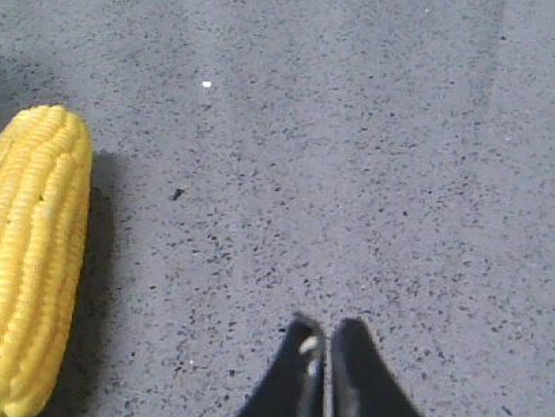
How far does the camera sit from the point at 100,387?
262 millimetres

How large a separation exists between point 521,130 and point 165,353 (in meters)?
0.22

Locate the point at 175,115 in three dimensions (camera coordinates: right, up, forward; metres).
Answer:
(-0.057, 0.052, 0.386)

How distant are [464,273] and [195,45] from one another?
0.799ft

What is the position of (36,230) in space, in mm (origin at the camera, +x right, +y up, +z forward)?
(-90, -8, 263)

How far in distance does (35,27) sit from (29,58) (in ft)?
0.14

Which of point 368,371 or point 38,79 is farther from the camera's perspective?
point 38,79

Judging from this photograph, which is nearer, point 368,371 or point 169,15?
point 368,371

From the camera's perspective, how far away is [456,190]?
32.9 cm

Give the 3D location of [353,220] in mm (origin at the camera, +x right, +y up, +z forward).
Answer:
(36, -6, 318)

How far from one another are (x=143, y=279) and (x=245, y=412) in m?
0.22

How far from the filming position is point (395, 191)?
1.084ft

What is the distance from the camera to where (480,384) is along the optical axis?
25.2cm

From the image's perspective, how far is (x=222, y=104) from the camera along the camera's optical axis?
392 millimetres

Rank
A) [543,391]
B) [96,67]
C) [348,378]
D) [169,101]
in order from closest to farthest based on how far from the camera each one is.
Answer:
[348,378] → [543,391] → [169,101] → [96,67]

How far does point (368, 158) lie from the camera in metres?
0.35

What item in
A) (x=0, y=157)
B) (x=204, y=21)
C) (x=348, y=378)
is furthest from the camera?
(x=204, y=21)

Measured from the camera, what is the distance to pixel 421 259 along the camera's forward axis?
0.30 metres

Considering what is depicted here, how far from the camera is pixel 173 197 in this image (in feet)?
1.10

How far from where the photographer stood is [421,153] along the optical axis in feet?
1.15

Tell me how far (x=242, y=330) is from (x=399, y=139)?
145 millimetres

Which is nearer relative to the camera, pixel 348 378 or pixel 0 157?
pixel 348 378

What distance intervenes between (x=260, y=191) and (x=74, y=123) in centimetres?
9.3
